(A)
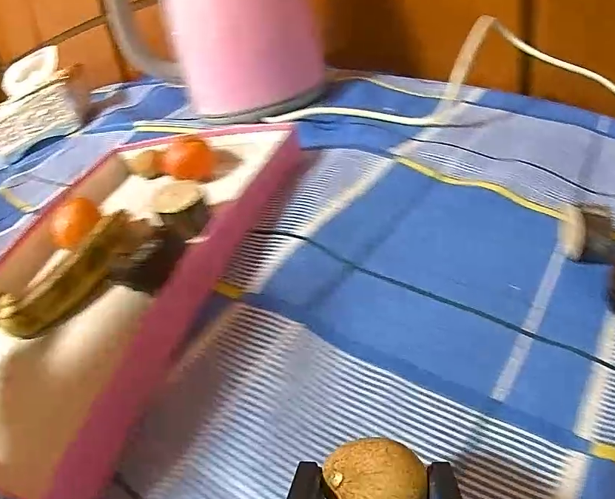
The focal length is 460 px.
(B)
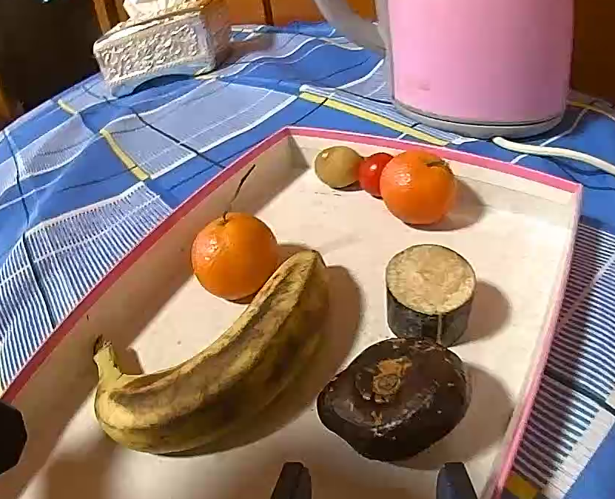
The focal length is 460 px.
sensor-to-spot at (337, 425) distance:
135 millimetres.
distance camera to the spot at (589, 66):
367 millimetres.
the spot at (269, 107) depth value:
409 millimetres.
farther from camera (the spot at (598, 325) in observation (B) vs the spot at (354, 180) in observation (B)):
The spot at (354, 180) in observation (B).
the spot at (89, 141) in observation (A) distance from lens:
565 millimetres.
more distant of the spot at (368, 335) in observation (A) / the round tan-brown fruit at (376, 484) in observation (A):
The spot at (368, 335) in observation (A).
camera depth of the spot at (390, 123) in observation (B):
332 millimetres.
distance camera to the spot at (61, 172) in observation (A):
503 millimetres.
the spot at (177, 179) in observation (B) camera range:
337 millimetres.
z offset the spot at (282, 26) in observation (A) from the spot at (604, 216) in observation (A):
184 millimetres.
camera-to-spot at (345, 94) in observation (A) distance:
450 millimetres.
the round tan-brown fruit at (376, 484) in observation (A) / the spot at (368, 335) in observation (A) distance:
107 millimetres.
